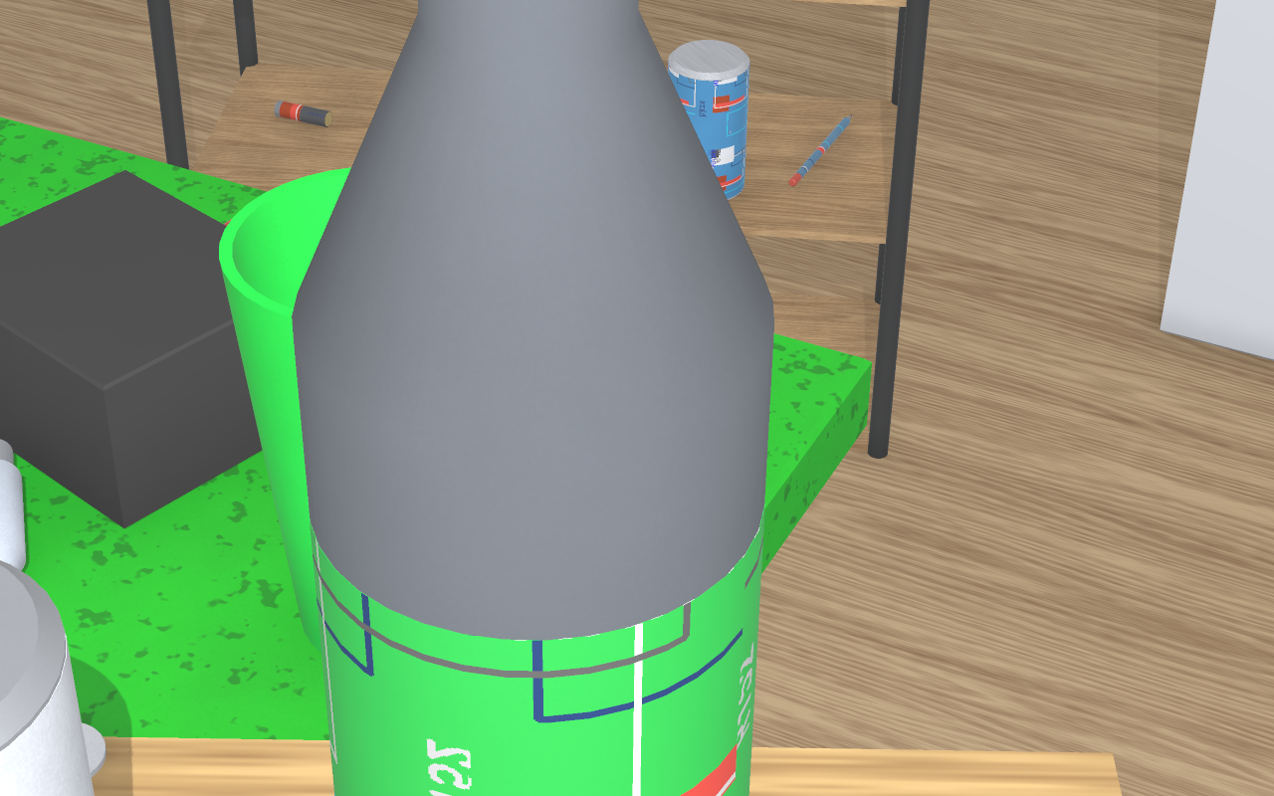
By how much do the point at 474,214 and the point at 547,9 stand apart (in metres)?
0.03

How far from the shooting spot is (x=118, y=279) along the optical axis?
63.1cm

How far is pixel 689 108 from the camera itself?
1857 millimetres

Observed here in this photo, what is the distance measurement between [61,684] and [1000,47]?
233.4 centimetres

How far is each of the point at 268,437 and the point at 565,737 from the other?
0.19 metres

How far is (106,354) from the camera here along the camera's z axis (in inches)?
23.69

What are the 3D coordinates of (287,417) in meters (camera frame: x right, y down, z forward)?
(-0.080, 0.004, 0.525)

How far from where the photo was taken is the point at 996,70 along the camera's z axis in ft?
8.47

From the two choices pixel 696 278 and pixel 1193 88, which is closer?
pixel 696 278

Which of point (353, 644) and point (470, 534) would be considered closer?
point (470, 534)

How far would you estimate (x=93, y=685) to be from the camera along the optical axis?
22.35 inches

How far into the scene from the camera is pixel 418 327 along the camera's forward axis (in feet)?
1.09

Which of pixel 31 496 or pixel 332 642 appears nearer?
pixel 332 642

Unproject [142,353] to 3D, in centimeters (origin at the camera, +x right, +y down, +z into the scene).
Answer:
(-12.9, -1.2, 60.2)

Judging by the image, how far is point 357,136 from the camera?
78.58 inches

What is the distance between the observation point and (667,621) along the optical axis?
361mm

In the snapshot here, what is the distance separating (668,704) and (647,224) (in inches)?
3.31

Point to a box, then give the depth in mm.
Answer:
(120,348), 604 mm
